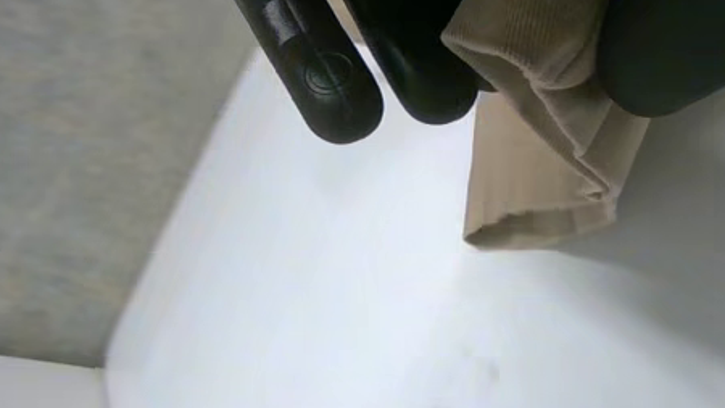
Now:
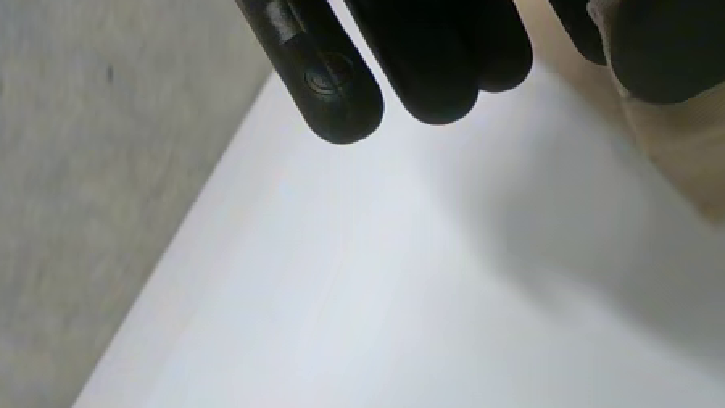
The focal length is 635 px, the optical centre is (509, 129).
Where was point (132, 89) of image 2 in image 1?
[163, 64]
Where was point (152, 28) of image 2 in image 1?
[173, 22]
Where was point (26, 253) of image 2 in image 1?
[104, 175]
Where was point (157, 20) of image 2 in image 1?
[175, 16]
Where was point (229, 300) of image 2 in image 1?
[249, 188]
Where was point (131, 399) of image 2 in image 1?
[190, 254]
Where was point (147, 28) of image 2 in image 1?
[170, 22]
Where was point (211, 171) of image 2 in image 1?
[219, 117]
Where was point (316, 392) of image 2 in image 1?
[307, 218]
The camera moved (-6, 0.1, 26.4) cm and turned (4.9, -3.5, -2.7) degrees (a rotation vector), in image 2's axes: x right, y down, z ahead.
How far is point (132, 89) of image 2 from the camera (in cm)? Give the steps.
Same point in image 1: (163, 64)
Lens distortion: small
With the camera's turn undone = (163, 64) rotated by (-4.9, 3.5, 2.7) degrees = (216, 105)
Shift in x = 216 - 132 = 84 px
Pixels from centre = 216 - 509 = -293 px
Depth = (focal length × move right - pixels from centre × move ahead) / shift = (635 × (-6) - (-293) × 26.4) / 84 = (-3810 - (-7735.2)) / 84 = 3925.2 / 84 = 46.7 cm
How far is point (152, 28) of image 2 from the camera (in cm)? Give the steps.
Same point in image 1: (173, 22)
Lens distortion: small
With the camera's turn undone = (173, 22) rotated by (-4.9, 3.5, 2.7) degrees = (228, 65)
Shift in x = 228 - 152 = 76 px
Pixels from centre = 228 - 509 = -281 px
Depth = (focal length × move right - pixels from centre × move ahead) / shift = (635 × (-6) - (-281) × 26.4) / 76 = (-3810 - (-7418.4)) / 76 = 3608.4 / 76 = 47.5 cm
